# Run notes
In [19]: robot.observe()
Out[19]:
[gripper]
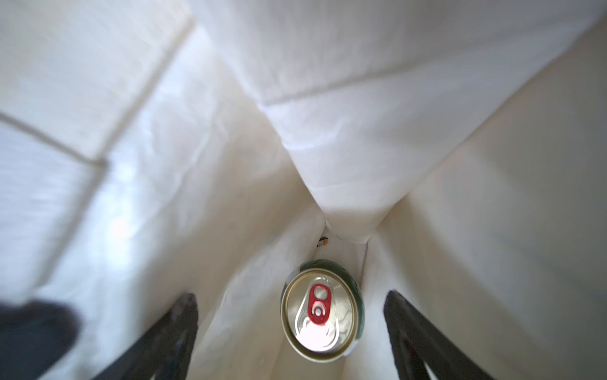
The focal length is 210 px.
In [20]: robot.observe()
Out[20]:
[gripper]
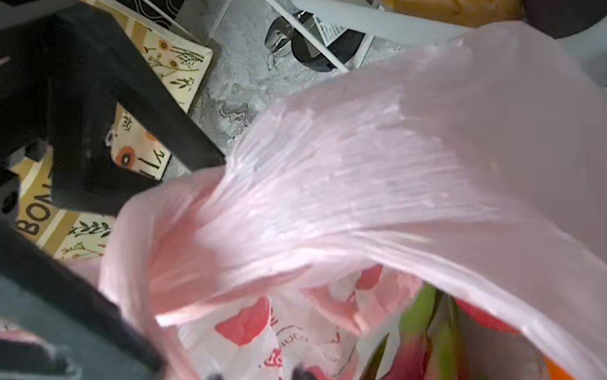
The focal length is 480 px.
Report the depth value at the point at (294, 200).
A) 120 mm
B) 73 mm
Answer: A
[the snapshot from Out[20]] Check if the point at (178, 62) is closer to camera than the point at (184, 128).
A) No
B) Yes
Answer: A
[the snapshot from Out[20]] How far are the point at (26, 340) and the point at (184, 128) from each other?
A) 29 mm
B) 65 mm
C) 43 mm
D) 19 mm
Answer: B
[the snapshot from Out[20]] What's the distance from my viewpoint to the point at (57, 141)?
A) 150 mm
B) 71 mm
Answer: A
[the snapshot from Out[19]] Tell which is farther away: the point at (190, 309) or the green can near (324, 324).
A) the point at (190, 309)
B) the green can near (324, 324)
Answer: B
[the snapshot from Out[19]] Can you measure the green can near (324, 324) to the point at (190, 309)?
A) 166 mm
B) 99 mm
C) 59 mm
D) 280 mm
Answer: B
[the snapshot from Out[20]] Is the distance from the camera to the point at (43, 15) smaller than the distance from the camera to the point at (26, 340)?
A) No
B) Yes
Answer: A
